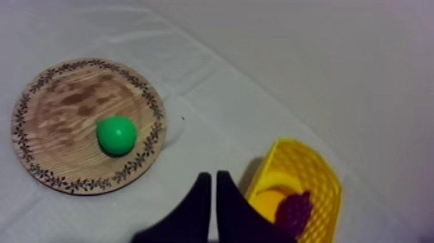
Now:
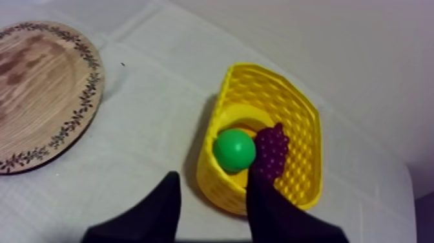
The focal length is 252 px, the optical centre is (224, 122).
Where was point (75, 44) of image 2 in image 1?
[143, 92]
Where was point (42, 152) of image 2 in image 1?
[105, 183]
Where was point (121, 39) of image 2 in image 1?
[183, 93]
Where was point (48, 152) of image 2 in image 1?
[111, 184]
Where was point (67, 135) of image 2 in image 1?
[129, 173]
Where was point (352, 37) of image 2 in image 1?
[385, 118]
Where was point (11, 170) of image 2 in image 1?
[75, 192]
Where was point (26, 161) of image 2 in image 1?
[90, 188]
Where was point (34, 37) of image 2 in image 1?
[105, 76]
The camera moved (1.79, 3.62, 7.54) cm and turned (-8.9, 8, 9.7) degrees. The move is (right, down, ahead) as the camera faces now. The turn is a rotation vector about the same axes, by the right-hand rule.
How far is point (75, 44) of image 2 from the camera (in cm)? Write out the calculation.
Match in image 1: (143, 92)
Lens distortion: too large to triangulate
Estimated depth ≈ 37.0 cm
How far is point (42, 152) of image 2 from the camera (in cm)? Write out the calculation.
Match in image 1: (105, 183)
Lens distortion: too large to triangulate
Estimated depth ≈ 26.4 cm
